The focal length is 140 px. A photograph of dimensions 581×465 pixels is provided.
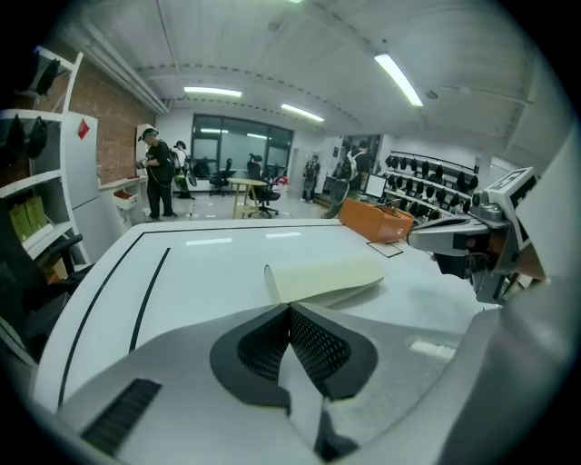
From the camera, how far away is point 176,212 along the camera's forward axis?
226.6cm

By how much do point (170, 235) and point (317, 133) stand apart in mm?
6205

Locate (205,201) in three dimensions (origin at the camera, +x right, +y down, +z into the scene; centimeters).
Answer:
(-223.5, -87.1, 324.6)

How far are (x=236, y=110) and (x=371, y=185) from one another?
182.08 inches

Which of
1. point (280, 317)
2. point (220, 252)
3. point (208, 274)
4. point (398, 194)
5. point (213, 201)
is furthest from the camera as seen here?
point (213, 201)

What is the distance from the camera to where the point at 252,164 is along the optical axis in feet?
7.81

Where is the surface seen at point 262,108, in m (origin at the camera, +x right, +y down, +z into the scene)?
(-0.901, -4.150, 3.546)

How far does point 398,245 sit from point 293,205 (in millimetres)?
3828

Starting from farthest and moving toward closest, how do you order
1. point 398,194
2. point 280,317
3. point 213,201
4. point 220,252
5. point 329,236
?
point 213,201 → point 398,194 → point 329,236 → point 220,252 → point 280,317

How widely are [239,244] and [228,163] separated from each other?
4.57 m

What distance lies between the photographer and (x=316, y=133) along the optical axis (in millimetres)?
4716

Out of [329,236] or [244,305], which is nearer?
[244,305]

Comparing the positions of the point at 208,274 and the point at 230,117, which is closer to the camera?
the point at 208,274

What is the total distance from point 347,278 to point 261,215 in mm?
2724

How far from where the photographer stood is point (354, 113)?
275.6 cm

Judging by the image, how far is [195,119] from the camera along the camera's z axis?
120.50 inches

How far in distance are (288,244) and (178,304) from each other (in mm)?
192

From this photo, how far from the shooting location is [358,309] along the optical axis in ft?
0.47

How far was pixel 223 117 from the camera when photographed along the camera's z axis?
11.201ft

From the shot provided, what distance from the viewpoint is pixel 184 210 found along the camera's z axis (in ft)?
8.10

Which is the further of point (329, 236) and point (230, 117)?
point (230, 117)

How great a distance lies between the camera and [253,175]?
8.079ft

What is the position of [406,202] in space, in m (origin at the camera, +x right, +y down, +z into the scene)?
(2.483, -0.685, 2.383)
